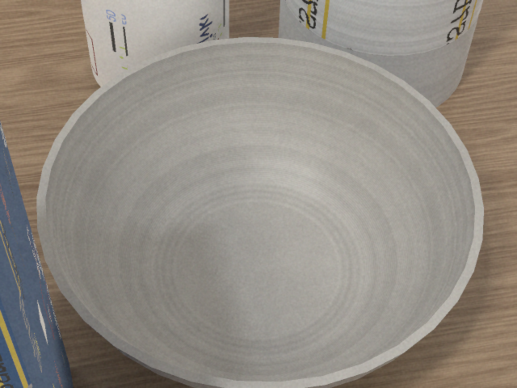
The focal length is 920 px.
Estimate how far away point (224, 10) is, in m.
0.388
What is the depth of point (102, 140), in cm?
34.8
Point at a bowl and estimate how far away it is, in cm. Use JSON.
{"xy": [259, 214], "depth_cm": 37.1}
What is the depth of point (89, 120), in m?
0.341
